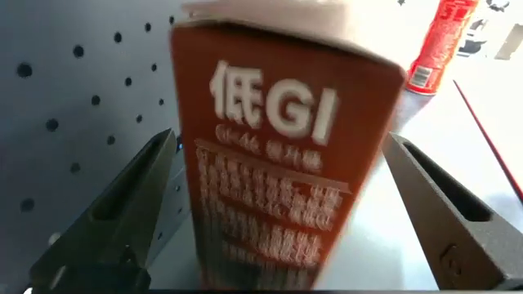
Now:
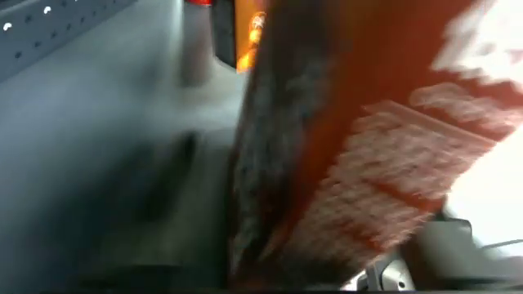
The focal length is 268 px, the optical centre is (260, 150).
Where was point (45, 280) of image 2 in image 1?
out of view
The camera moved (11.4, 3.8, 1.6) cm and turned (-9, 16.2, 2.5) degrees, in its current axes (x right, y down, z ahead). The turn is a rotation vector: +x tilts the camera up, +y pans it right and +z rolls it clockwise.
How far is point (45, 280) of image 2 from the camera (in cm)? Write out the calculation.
Match in image 1: out of view, so can't triangulate
Estimated depth ≈ 13.9 cm
